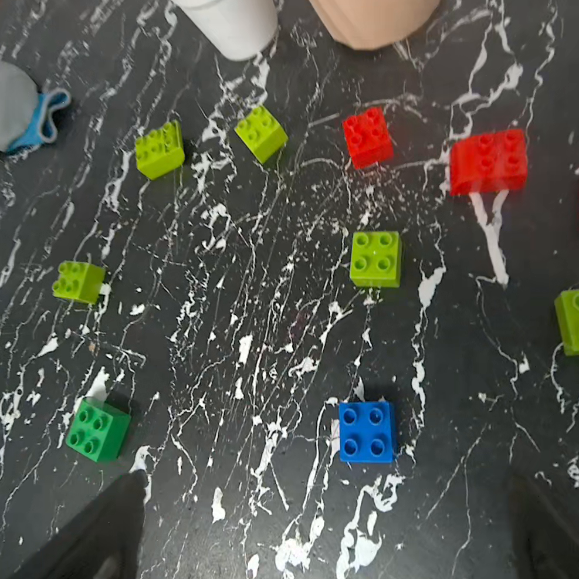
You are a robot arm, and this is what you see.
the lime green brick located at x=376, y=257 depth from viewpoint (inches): 10
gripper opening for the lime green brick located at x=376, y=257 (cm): 3
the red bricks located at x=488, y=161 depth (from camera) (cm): 26
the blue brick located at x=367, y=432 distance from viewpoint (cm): 24
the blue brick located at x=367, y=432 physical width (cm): 3
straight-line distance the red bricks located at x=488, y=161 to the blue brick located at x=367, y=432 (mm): 178
